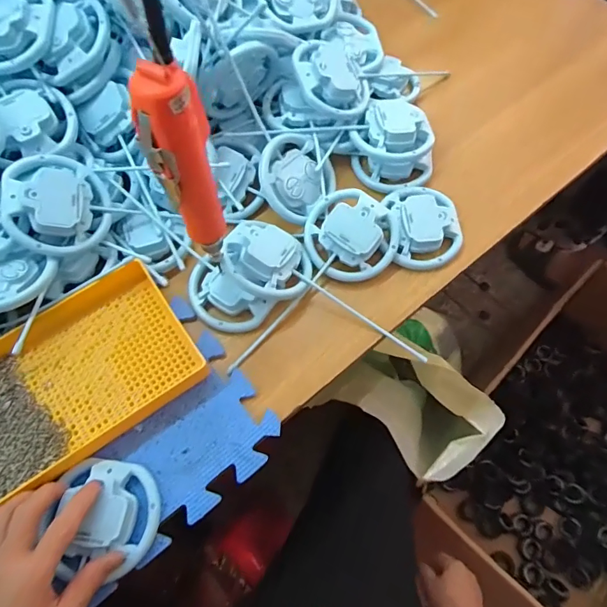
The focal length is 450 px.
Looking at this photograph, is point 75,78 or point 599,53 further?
point 599,53

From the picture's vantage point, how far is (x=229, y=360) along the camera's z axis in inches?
19.10

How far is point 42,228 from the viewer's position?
458 mm

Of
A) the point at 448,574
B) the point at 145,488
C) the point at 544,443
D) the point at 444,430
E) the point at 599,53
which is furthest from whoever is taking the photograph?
the point at 544,443

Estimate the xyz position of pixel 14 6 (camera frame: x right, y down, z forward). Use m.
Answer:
(-0.296, -0.304, 0.465)

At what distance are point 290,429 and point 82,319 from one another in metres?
0.564

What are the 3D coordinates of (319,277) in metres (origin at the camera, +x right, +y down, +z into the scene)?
(0.018, -0.029, 0.516)

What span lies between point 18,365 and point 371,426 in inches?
17.91

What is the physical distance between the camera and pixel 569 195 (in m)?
1.332

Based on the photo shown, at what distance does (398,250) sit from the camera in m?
0.514

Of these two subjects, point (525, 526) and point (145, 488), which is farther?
point (525, 526)

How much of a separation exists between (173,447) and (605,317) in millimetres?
1214

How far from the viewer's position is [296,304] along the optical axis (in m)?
0.505

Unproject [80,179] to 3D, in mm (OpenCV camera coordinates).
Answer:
(-231, -128, 470)

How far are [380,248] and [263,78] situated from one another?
0.262 m

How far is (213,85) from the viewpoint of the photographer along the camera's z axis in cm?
51.3

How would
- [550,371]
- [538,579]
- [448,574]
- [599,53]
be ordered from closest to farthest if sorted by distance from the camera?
[448,574], [599,53], [538,579], [550,371]

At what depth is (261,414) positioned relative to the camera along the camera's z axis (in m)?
0.448

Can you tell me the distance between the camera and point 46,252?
45.9cm

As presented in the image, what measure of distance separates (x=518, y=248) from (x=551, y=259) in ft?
0.329

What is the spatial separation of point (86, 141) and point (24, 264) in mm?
167

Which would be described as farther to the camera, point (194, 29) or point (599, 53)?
point (599, 53)

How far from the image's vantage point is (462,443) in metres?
0.722
